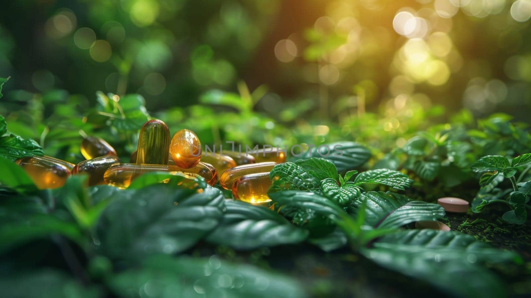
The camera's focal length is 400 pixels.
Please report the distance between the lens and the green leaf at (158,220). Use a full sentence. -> The camera's distance to the green leaf at (158,220) comes out to 0.072m.
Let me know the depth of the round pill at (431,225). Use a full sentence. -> Looking through the camera, the round pill at (431,225) is about 0.091m away.
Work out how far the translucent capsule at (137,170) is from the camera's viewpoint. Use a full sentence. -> The distance from the camera to the translucent capsule at (137,170) is 0.093m.
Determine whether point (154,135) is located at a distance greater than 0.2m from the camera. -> nope
